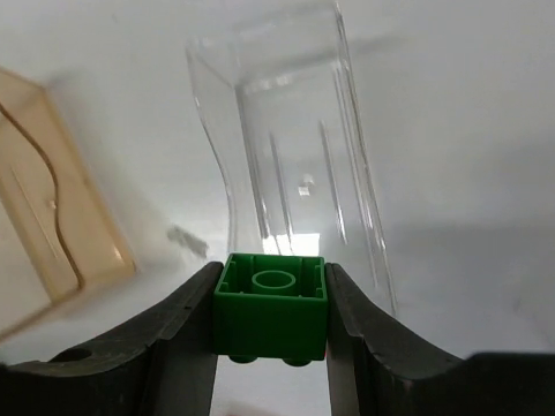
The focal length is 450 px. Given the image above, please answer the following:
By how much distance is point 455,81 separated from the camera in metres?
0.266

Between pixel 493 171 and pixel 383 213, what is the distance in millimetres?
68

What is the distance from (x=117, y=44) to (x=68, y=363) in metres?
0.293

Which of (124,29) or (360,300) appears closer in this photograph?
(360,300)

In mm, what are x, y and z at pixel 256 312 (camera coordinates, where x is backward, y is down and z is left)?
(-121, 28, 6)

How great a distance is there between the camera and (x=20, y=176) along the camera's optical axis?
330 millimetres

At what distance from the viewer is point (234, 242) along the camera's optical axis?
0.962 ft

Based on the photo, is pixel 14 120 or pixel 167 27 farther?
pixel 167 27

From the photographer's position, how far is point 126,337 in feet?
0.281

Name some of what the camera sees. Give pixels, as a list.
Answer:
- clear bin [292,128]

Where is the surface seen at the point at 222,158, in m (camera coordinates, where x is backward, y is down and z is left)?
(-0.297, -0.032, 0.036)

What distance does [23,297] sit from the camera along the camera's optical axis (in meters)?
0.313

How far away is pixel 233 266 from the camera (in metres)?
0.143

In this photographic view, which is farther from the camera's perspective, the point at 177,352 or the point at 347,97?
the point at 347,97

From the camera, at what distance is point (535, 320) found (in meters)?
0.252

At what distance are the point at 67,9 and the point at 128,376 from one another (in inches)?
13.14

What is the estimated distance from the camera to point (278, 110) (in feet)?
0.948

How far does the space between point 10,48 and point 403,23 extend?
27.8 centimetres
